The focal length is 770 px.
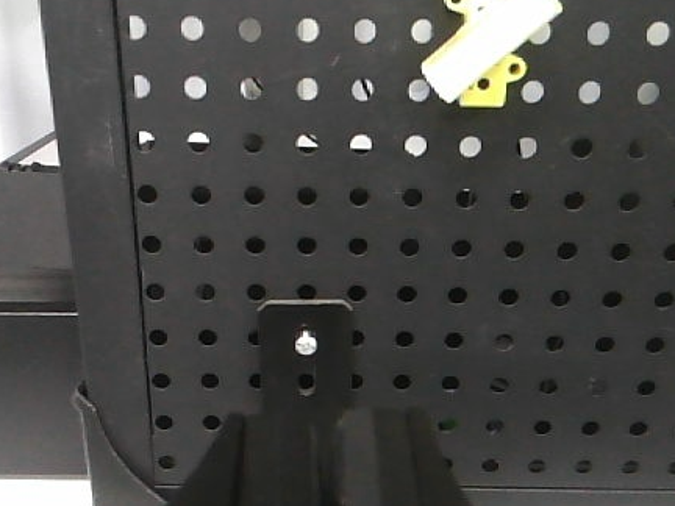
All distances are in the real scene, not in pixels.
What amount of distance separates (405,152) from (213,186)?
0.190ft

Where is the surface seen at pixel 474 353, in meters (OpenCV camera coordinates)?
(0.044, 0.033, 0.249)

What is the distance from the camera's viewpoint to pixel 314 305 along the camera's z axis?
0.242 m

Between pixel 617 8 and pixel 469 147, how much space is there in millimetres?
53

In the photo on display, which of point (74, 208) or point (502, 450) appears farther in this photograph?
point (502, 450)

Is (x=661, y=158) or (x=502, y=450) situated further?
(x=502, y=450)

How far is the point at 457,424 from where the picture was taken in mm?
259

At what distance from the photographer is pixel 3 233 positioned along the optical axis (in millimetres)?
290

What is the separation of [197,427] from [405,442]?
175mm

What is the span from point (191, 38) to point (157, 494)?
0.154 m

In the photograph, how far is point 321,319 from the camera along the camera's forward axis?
9.55 inches

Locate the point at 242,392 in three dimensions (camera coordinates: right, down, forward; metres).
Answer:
(-0.031, 0.047, 0.254)

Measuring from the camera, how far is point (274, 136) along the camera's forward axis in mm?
224

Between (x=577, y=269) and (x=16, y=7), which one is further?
(x=16, y=7)

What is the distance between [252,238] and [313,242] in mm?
19

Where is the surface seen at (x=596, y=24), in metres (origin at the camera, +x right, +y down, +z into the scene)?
(0.071, -0.063, 0.216)

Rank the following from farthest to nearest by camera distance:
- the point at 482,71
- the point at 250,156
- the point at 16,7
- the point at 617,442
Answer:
the point at 16,7 → the point at 617,442 → the point at 250,156 → the point at 482,71

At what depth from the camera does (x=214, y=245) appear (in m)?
0.235

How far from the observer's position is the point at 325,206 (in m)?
0.232

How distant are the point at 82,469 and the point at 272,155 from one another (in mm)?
159

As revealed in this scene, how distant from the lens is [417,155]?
0.226 metres

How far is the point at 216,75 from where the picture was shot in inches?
8.59

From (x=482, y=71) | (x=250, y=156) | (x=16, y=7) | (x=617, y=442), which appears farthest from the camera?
(x=16, y=7)
